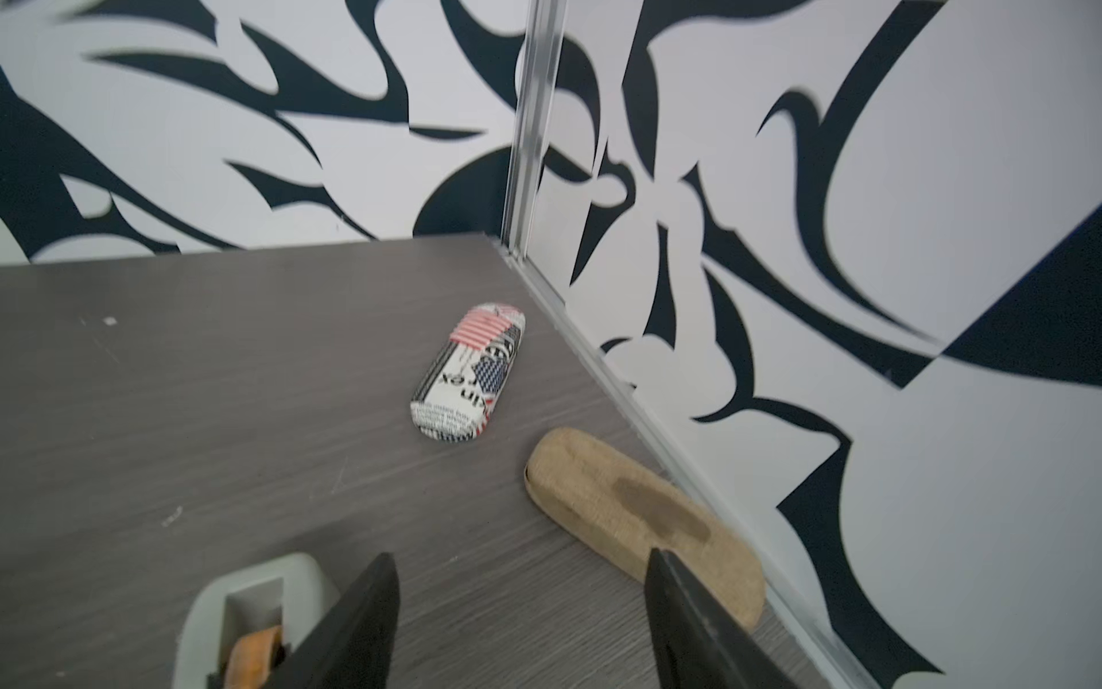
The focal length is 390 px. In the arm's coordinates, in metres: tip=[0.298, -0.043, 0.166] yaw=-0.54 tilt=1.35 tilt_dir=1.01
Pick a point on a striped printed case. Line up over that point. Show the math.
Striped printed case: at (472, 372)
Where the gripper would land: below the image
Gap right in the image ~ -0.039 m
Gap up in the image ~ 0.185 m
Image right, in the arm's axes = (cos(yaw), sin(yaw)) = (cos(-0.54), sin(-0.54)) = (0.858, -0.514)
Image up, in the arm's axes = (-sin(yaw), cos(yaw)) = (0.514, 0.858)
Move = gap right * image right + gap up * image up = -0.039 * (0.858, -0.514) + 0.185 * (0.514, 0.858) = (0.062, 0.179) m
New position = tip + move = (0.298, -0.043) + (0.062, 0.179) = (0.360, 0.136) m
Length of the move = sqrt(0.062**2 + 0.179**2) = 0.189 m
Lined up already (within 0.02 m)? 0.189 >= 0.02, so no
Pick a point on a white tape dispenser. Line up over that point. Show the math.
White tape dispenser: at (238, 614)
Where the gripper would land: below the image
Gap right in the image ~ -0.118 m
Gap up in the image ~ 0.019 m
Image right, in the arm's axes = (cos(yaw), sin(yaw)) = (cos(-0.54), sin(-0.54)) = (0.858, -0.514)
Image up, in the arm's axes = (-sin(yaw), cos(yaw)) = (0.514, 0.858)
Move = gap right * image right + gap up * image up = -0.118 * (0.858, -0.514) + 0.019 * (0.514, 0.858) = (-0.091, 0.077) m
New position = tip + move = (0.298, -0.043) + (-0.091, 0.077) = (0.207, 0.034) m
Length of the move = sqrt((-0.091)**2 + 0.077**2) = 0.119 m
Lined up already (within 0.02 m)? 0.119 >= 0.02, so no
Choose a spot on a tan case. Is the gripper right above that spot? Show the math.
Tan case: at (597, 495)
Where the gripper would land: below the image
Gap right in the image ~ 0.056 m
Gap up in the image ~ 0.099 m
Image right, in the arm's axes = (cos(yaw), sin(yaw)) = (cos(-0.54), sin(-0.54)) = (0.858, -0.514)
Image up, in the arm's axes = (-sin(yaw), cos(yaw)) = (0.514, 0.858)
Move = gap right * image right + gap up * image up = 0.056 * (0.858, -0.514) + 0.099 * (0.514, 0.858) = (0.099, 0.056) m
New position = tip + move = (0.298, -0.043) + (0.099, 0.056) = (0.397, 0.013) m
Length of the move = sqrt(0.099**2 + 0.056**2) = 0.114 m
Lined up (within 0.02 m)? 0.114 >= 0.02, so no
